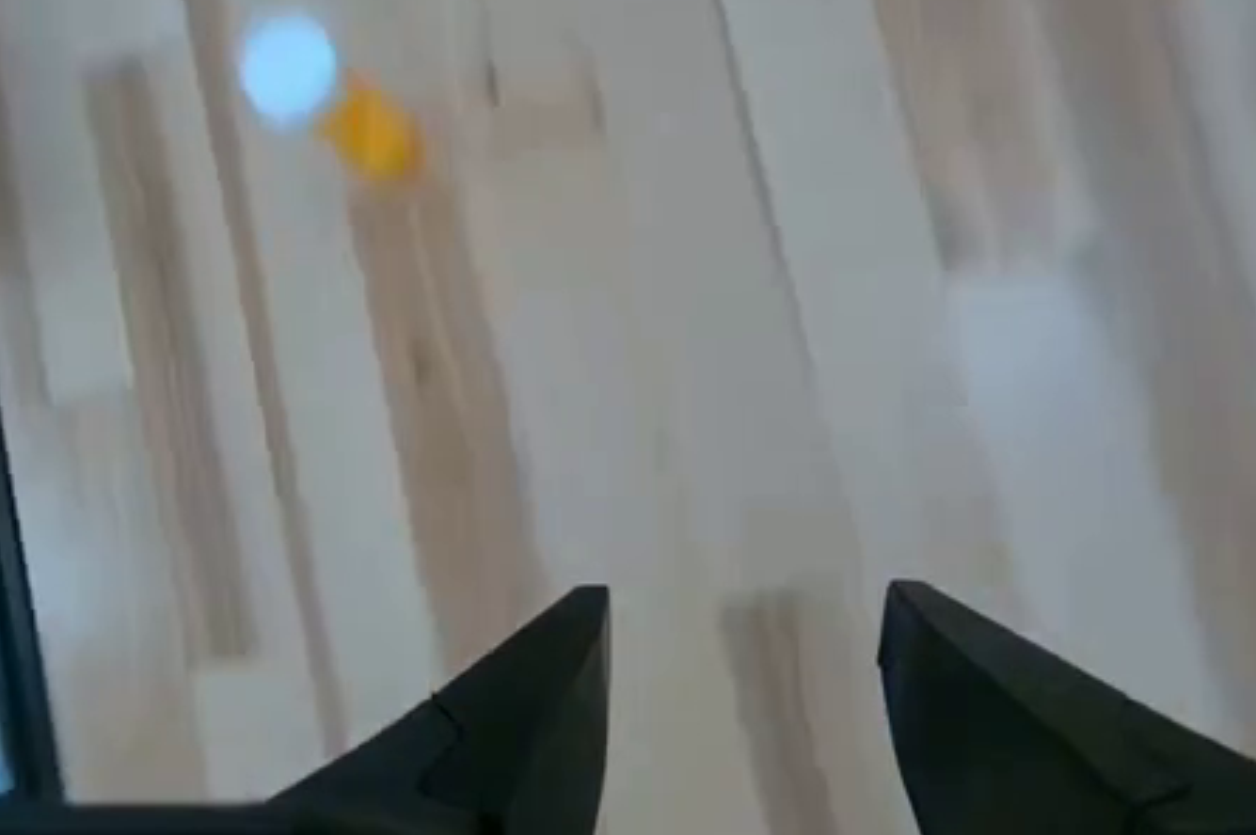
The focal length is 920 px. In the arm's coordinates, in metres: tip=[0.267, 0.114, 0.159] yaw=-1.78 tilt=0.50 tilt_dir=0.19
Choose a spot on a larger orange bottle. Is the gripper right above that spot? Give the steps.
Larger orange bottle: at (328, 97)
Spot straight below the gripper: (816, 586)
Offset right in the picture ≈ -0.120 m
Offset up in the picture ≈ 0.129 m
Picture right, in the arm's axes = (cos(yaw), sin(yaw)) = (cos(-1.78), sin(-1.78)) = (-0.208, -0.978)
Picture up, in the arm's axes = (-sin(yaw), cos(yaw)) = (0.978, -0.208)
Move = offset right × picture right + offset up × picture up = -0.120 × (-0.208, -0.978) + 0.129 × (0.978, -0.208) = (0.151, 0.091) m
Goal = tip + move = (0.267, 0.114) + (0.151, 0.091) = (0.418, 0.205) m
Distance to move = √(0.151² + 0.091²) = 0.176 m
Lined up (within 0.02 m)? 0.176 ≥ 0.02, so no
